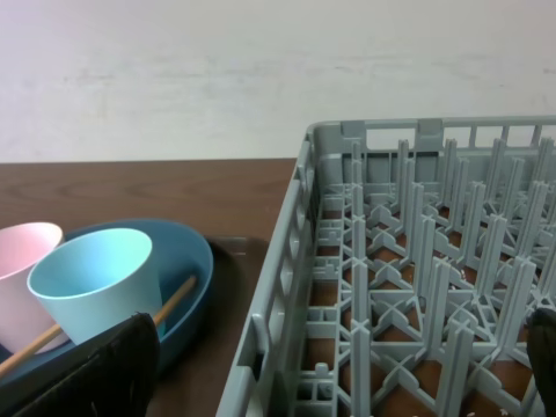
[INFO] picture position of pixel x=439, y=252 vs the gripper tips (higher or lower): higher
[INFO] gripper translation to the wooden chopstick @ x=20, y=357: left: 20.5 cm, down: 11.8 cm, forward: 10.6 cm
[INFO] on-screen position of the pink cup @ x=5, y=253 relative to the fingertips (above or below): above
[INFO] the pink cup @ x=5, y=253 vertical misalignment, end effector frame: down: 8.6 cm
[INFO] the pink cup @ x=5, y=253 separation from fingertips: 33.2 cm
